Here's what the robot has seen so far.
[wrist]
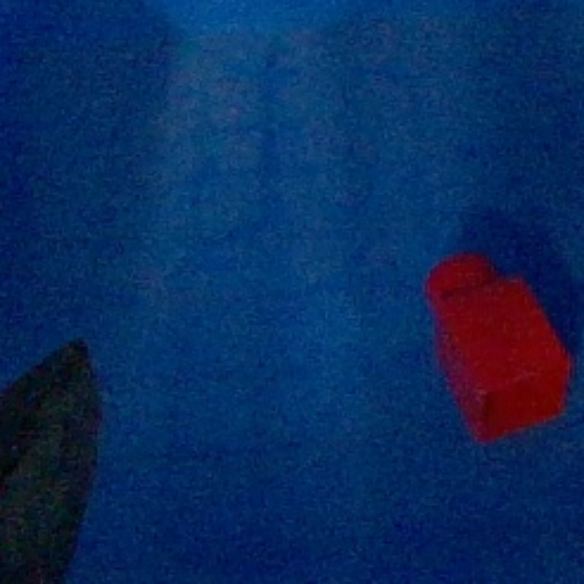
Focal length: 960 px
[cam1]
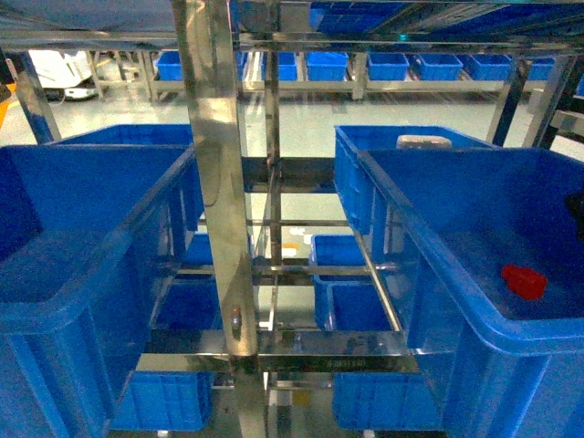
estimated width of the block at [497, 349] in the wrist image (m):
0.040
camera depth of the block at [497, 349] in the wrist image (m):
0.301
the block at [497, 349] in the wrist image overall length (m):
0.063
